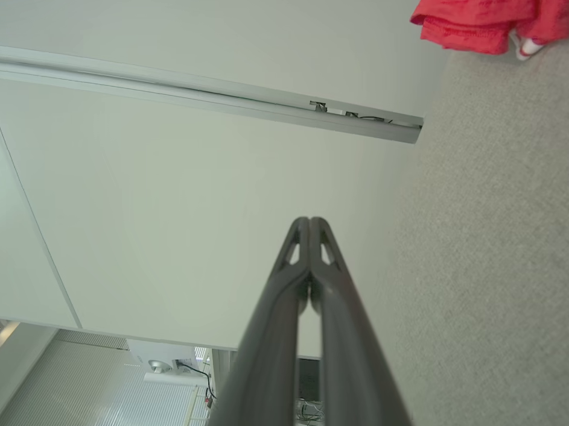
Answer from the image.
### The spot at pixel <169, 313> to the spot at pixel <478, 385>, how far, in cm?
116.9 cm

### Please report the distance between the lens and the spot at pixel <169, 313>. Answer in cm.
117.8 cm

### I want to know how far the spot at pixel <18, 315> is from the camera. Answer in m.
1.251 m

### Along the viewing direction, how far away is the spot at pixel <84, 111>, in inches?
29.2 in

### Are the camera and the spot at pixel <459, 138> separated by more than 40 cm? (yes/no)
No

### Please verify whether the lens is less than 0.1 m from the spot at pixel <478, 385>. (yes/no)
No

